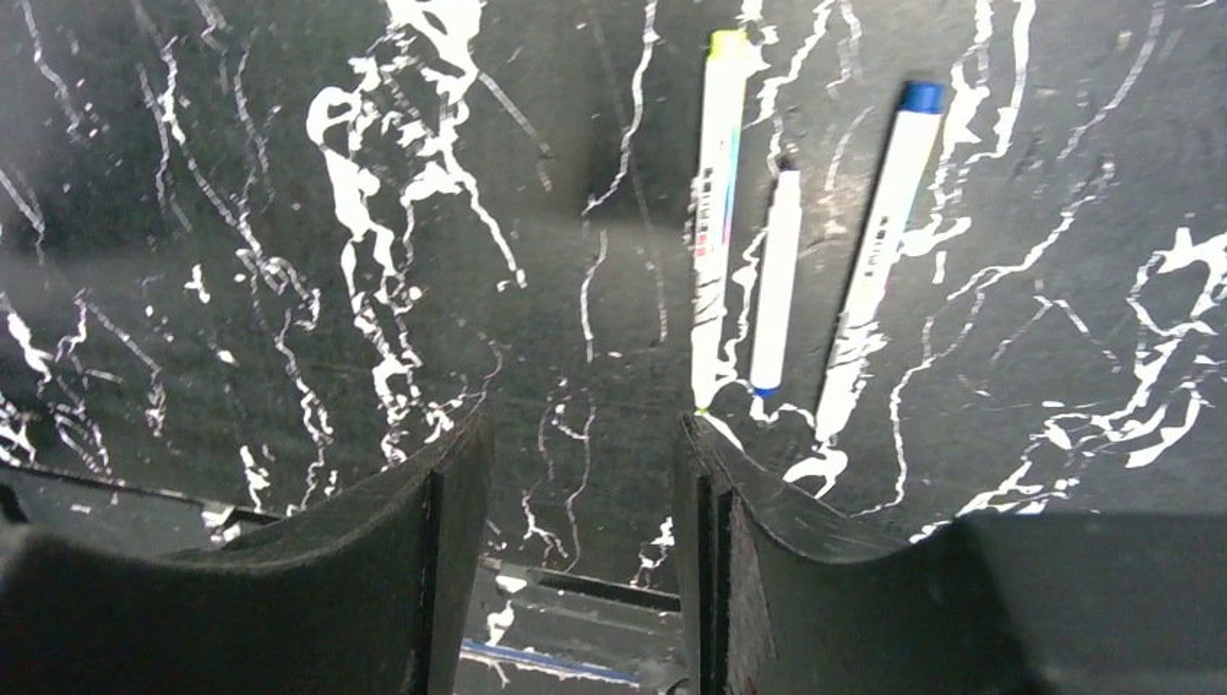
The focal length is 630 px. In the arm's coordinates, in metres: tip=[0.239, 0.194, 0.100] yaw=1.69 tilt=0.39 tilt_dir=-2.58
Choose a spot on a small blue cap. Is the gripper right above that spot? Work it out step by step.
Small blue cap: at (922, 93)
Going straight down, the gripper lands at: (628, 279)
Error right in the picture ≈ 0.083 m
Error up in the picture ≈ 0.065 m
Picture right, in the arm's axes = (cos(yaw), sin(yaw)) = (cos(1.69), sin(1.69)) = (-0.119, 0.993)
Picture up, in the arm's axes = (-sin(yaw), cos(yaw)) = (-0.993, -0.119)
Move = error right × picture right + error up × picture up = 0.083 × (-0.119, 0.993) + 0.065 × (-0.993, -0.119) = (-0.074, 0.075) m
Goal = tip + move = (0.239, 0.194) + (-0.074, 0.075) = (0.165, 0.269) m
Length of the move = √((-0.074)² + 0.075²) = 0.105 m
Lined up (within 0.02 m)? 0.105 ≥ 0.02, so no
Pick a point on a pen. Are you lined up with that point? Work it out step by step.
Pen: at (786, 203)
Going straight down, the gripper lands at: (628, 279)
Error right in the picture ≈ 0.050 m
Error up in the picture ≈ 0.030 m
Picture right, in the arm's axes = (cos(yaw), sin(yaw)) = (cos(1.69), sin(1.69)) = (-0.119, 0.993)
Picture up, in the arm's axes = (-sin(yaw), cos(yaw)) = (-0.993, -0.119)
Move = error right × picture right + error up × picture up = 0.050 × (-0.119, 0.993) + 0.030 × (-0.993, -0.119) = (-0.036, 0.046) m
Goal = tip + move = (0.239, 0.194) + (-0.036, 0.046) = (0.203, 0.240) m
Length of the move = √((-0.036)² + 0.046²) = 0.058 m
Lined up (within 0.02 m)? 0.058 ≥ 0.02, so no
